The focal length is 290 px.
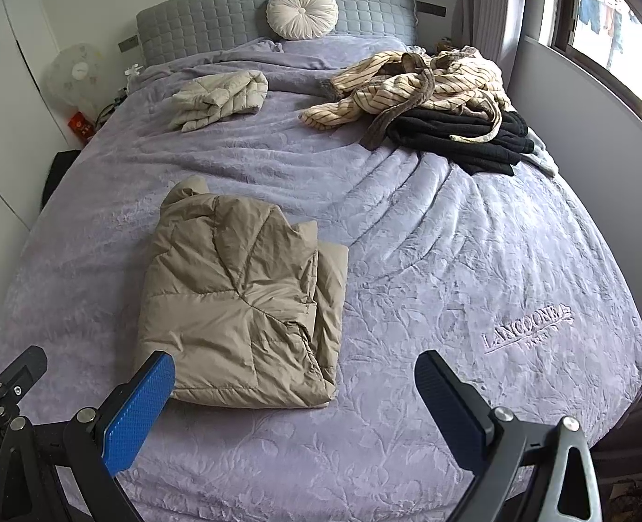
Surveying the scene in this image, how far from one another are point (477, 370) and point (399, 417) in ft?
0.45

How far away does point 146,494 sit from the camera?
0.710 feet

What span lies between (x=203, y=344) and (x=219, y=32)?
1606mm

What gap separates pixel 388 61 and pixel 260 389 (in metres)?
0.93

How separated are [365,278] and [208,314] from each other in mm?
240

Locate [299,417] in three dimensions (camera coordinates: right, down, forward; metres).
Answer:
(-0.023, 0.190, 0.310)

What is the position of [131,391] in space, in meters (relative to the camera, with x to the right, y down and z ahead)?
(-0.064, 0.045, 0.075)

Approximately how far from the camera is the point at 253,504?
23.4 centimetres

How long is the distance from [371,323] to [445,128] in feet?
1.65

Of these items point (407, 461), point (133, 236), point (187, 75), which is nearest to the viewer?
point (407, 461)

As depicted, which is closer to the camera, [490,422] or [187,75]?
[490,422]

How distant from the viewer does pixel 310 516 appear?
0.22m

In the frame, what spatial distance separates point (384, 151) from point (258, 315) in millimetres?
500

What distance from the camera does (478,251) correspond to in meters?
0.45

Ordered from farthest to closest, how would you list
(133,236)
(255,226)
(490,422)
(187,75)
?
1. (187,75)
2. (133,236)
3. (255,226)
4. (490,422)

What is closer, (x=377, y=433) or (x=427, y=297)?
(x=377, y=433)

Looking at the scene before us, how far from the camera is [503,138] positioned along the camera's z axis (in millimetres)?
587

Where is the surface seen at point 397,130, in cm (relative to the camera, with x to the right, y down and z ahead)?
(19.1, -31.5, 62.4)

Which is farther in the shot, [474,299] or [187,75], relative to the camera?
[187,75]

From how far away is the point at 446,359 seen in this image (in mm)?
356

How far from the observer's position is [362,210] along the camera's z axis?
0.53 meters

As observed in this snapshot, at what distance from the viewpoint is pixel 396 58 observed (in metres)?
0.72

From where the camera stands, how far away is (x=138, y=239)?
0.53 meters
